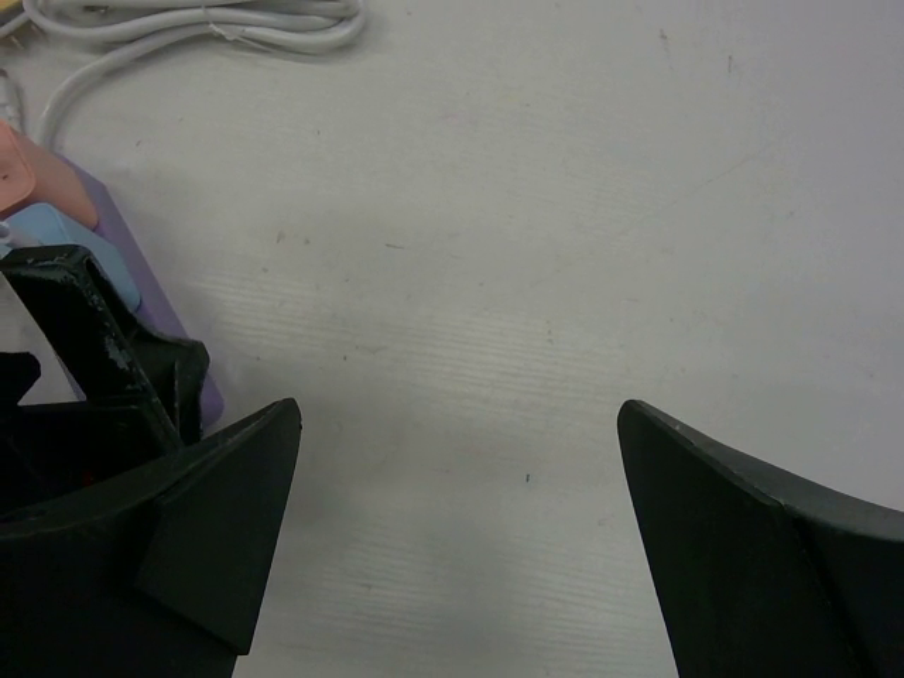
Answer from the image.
Operator: Which direction of camera yaw, left or right, would bring the purple socket strip near (156, 310) closer to the middle of the image?
Robot: Left.
Operator: Should the gripper head left in the camera's view if it wants to get sideways closer to the purple socket strip near (156, 310)?
Robot: Yes.
